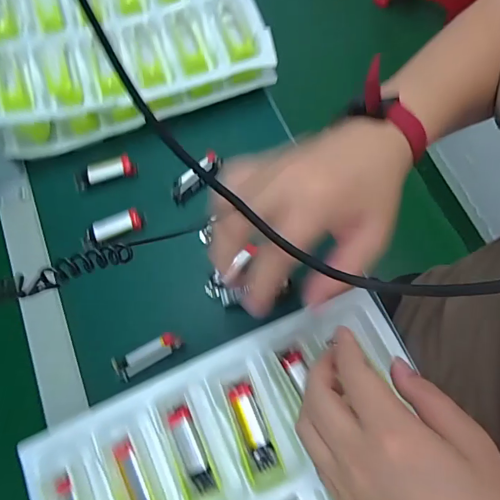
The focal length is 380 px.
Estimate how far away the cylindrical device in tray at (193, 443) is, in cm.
30.5
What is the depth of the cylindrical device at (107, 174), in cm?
42.1
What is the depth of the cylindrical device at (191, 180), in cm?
41.0
